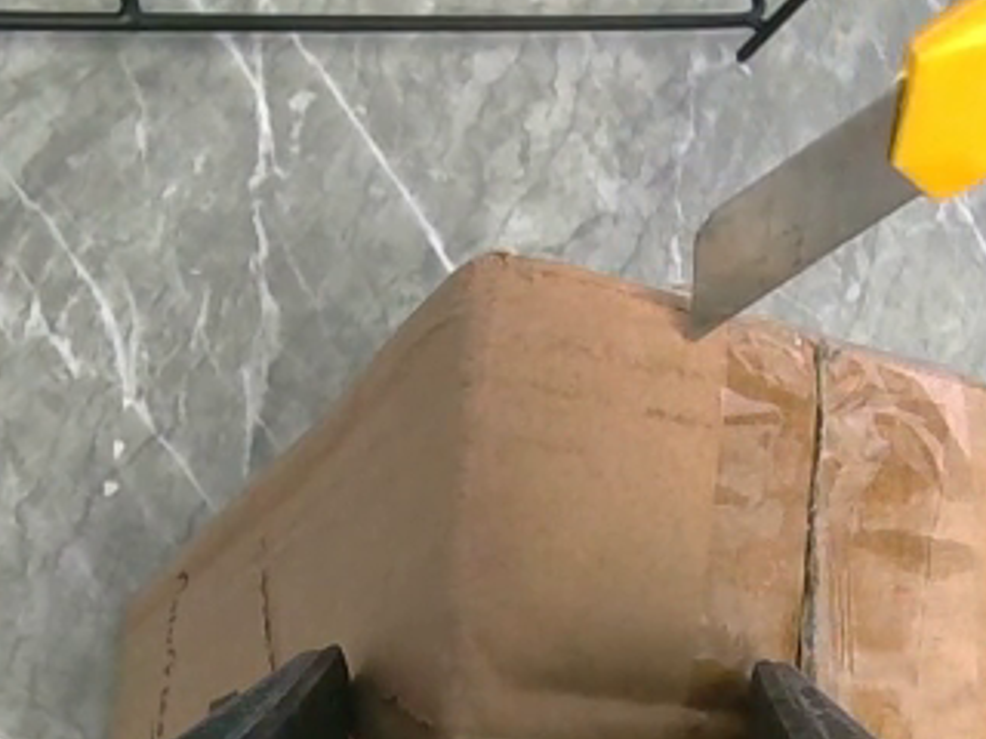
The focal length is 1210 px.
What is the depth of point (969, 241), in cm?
49.9
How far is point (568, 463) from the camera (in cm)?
13.6
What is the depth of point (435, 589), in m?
0.129
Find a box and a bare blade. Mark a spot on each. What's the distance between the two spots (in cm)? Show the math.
Box: pixel (565, 512), depth ≈ 13.5 cm
Bare blade: pixel (830, 189), depth ≈ 13.3 cm
Offset in the image plane ≈ 4.6 cm
Depth offset = 13.5 − 13.3 = 0.2 cm
Total distance = √(offset in the image plane² + depth offset²) = √(4.6² + 0.2²) = 4.6 cm
